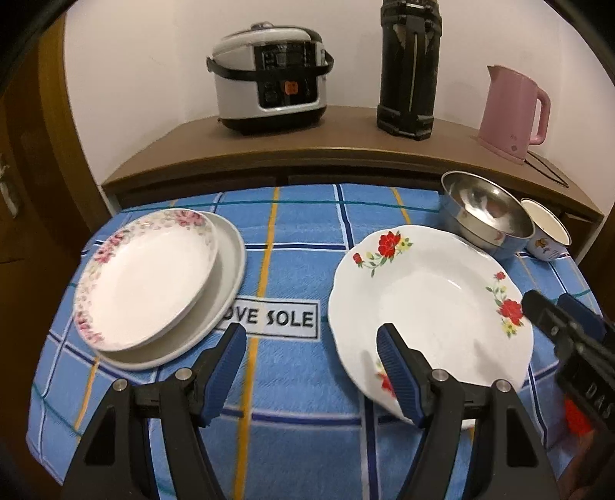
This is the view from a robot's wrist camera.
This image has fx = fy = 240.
(1) Can you tell me which is farther away, the spot at pixel (x=266, y=183) or the spot at pixel (x=451, y=254)? Tell me briefly.
Solution: I think the spot at pixel (x=266, y=183).
(2) Distance to the spot at pixel (x=208, y=77) exceeds distance to the spot at pixel (x=494, y=189) by how much (inches)? Tell me briefly.
Solution: Close to 10.2 inches.
(3) Quick one: depth of the spot at pixel (x=268, y=122) (inches)? Tell me briefly.
Solution: The spot at pixel (x=268, y=122) sits about 13.3 inches away.
(4) Is the spot at pixel (x=422, y=321) more distant from the camera than 10 inches?
Solution: nope
(5) What's the camera depth reading for the spot at pixel (x=300, y=161) (inches)? Tell me briefly.
Solution: Around 12.4 inches.
(6) Kindly provide the distance between the spot at pixel (x=266, y=183) and the spot at pixel (x=268, y=122). Use inches. Tell me briefly.
Solution: Looks like 4.3 inches.
